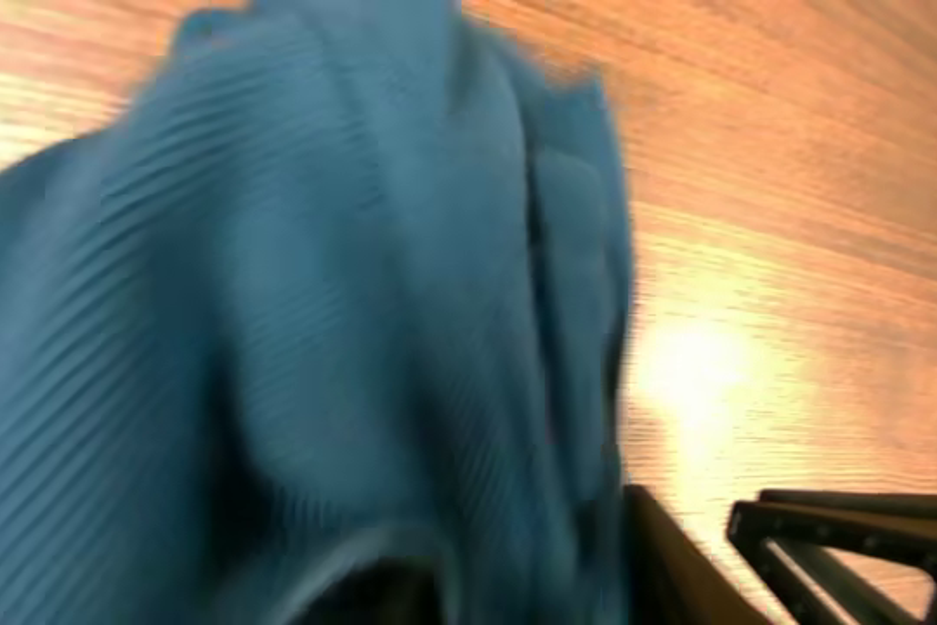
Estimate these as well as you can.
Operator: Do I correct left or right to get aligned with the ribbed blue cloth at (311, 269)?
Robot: left
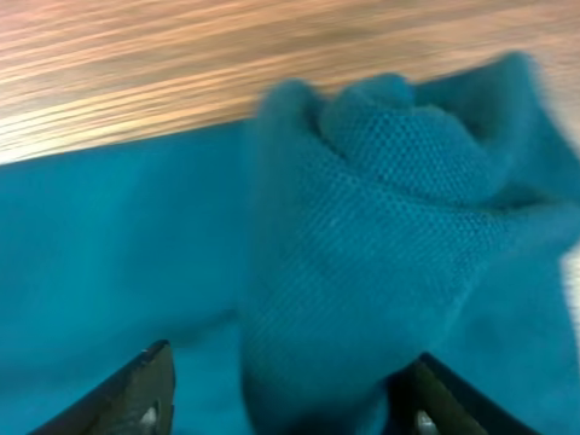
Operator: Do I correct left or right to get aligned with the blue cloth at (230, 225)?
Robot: left
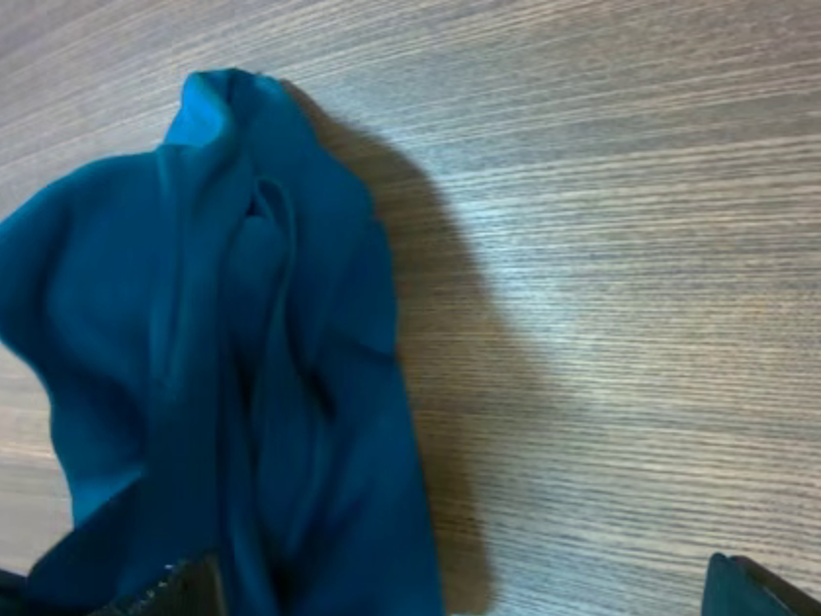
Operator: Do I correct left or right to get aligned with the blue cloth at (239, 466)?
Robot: left
